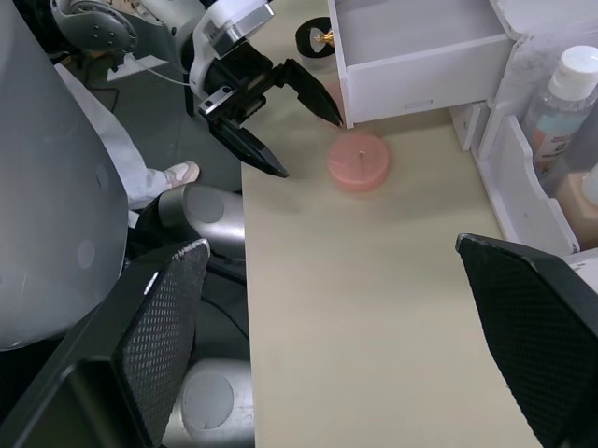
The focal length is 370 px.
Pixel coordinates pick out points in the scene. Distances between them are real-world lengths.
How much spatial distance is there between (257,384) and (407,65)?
0.779 feet

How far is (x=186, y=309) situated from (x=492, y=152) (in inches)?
10.68

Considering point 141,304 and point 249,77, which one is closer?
point 141,304

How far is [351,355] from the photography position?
25.2cm

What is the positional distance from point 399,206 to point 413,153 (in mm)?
56

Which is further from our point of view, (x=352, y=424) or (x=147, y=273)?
(x=352, y=424)

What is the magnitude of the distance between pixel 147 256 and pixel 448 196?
0.888 ft

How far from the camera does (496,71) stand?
0.788ft

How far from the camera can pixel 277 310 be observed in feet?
0.91

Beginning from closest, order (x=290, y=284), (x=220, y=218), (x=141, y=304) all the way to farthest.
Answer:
(x=141, y=304) → (x=290, y=284) → (x=220, y=218)

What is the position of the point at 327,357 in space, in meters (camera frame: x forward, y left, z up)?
(0.255, -0.021, -0.096)

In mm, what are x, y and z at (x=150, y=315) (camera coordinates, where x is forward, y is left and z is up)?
(65, 26, -17)

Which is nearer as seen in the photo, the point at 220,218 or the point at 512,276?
the point at 512,276

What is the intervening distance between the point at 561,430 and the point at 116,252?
1.004 feet

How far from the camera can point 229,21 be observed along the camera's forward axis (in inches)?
9.38

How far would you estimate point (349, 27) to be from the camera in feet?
1.01

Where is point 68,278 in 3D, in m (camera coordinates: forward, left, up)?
(0.238, 0.150, -0.039)

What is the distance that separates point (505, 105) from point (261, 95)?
187mm

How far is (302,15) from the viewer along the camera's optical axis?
0.45m

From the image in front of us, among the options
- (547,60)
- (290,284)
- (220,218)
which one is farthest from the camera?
(220,218)

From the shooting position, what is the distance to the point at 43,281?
215mm

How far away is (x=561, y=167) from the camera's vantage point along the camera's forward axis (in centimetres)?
24.8

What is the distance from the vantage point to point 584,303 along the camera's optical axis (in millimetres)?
63
